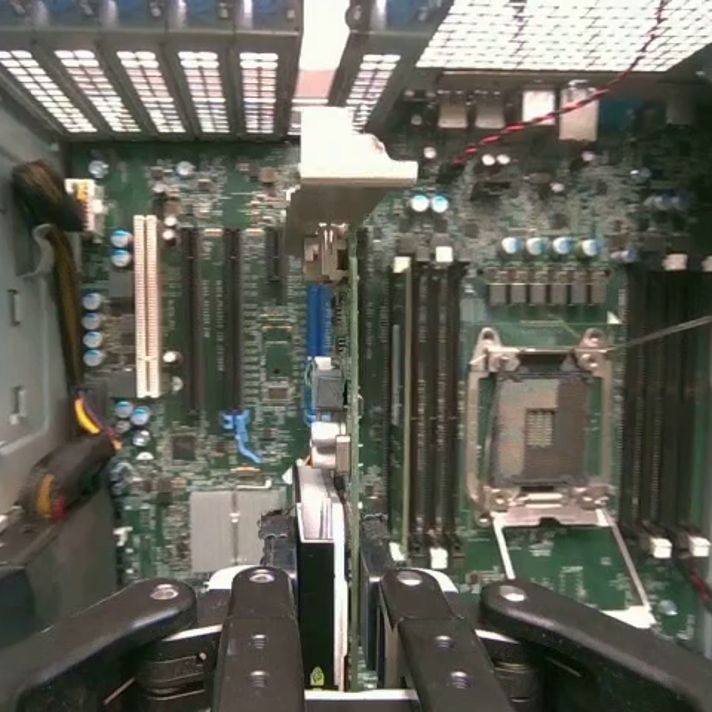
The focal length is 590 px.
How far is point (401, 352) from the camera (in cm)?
29.1
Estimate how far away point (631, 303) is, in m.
0.298
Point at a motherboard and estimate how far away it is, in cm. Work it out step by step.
Location: (508, 281)
Edge pixels: (85, 329), (702, 375)
Span in the image = √((702 − 85)² + (375 − 329)²) = 619 px
Physical span ≈ 31.8 cm
Distance from the camera = focal length × physical span / span in the image = 590 × 31.8 / 619 = 30.3 cm
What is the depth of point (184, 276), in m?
0.285
